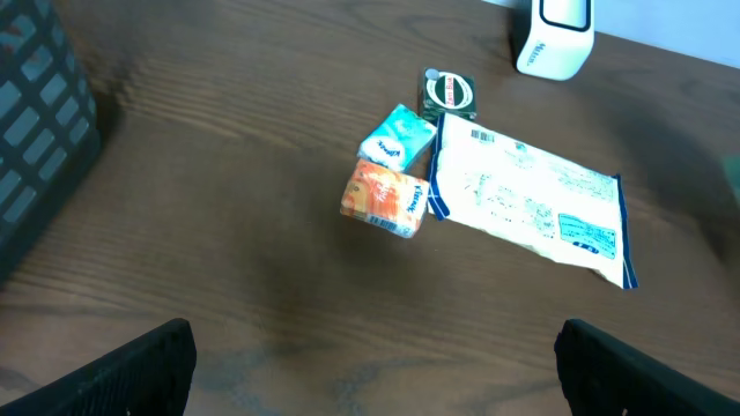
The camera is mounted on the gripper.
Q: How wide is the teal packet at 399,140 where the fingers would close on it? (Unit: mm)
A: The teal packet at 399,140: about 49 millimeters.
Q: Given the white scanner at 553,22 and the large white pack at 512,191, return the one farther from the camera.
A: It would be the white scanner.
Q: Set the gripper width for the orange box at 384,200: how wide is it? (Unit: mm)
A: Approximately 53 millimeters.
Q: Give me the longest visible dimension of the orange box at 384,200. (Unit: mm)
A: My estimate is 74 millimeters.
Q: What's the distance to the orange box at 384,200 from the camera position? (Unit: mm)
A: That's 344 millimeters.
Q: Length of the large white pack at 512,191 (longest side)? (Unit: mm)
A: Probably 206 millimeters.
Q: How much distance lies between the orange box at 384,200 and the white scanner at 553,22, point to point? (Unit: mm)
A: Somewhere around 334 millimeters.
